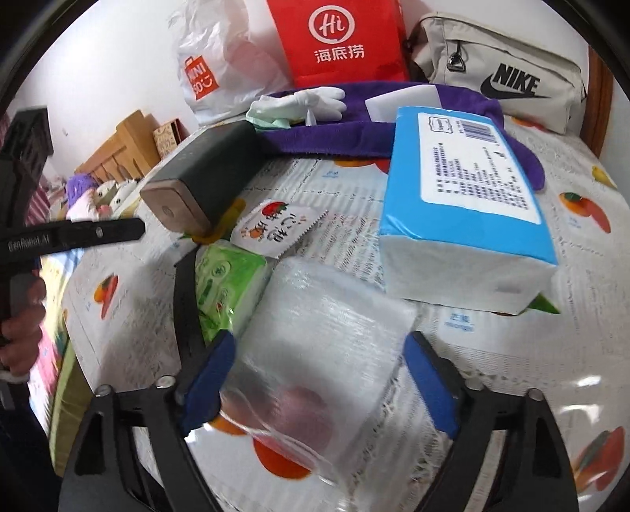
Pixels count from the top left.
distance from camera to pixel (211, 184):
19.6 centimeters
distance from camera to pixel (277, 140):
23.6 centimeters
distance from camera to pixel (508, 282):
8.9 centimeters
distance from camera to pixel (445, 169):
10.6 centimeters
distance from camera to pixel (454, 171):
10.4 centimeters
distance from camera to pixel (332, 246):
17.1 centimeters
